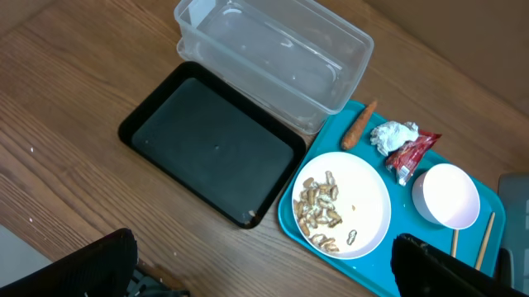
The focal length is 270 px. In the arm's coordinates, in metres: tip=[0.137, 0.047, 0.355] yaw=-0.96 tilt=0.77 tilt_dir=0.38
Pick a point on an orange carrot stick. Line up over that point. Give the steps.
Orange carrot stick: at (353, 134)
Going straight down, the gripper lands at: (215, 232)
Error right in the picture ≈ 0.244 m
Error up in the picture ≈ 0.178 m
Picture right, in the arm's axes = (cos(yaw), sin(yaw)) = (cos(-0.96), sin(-0.96)) = (0.574, -0.819)
Picture up, in the arm's axes = (-sin(yaw), cos(yaw)) = (0.819, 0.574)
Move = error right × picture right + error up × picture up = 0.244 × (0.574, -0.819) + 0.178 × (0.819, 0.574) = (0.286, -0.098) m
Goal = tip + move = (0.137, 0.047) + (0.286, -0.098) = (0.423, -0.051) m
Length of the move = √(0.286² + (-0.098)²) = 0.302 m
Lined up before the move (within 0.02 m)? 0.302 ≥ 0.02, so no
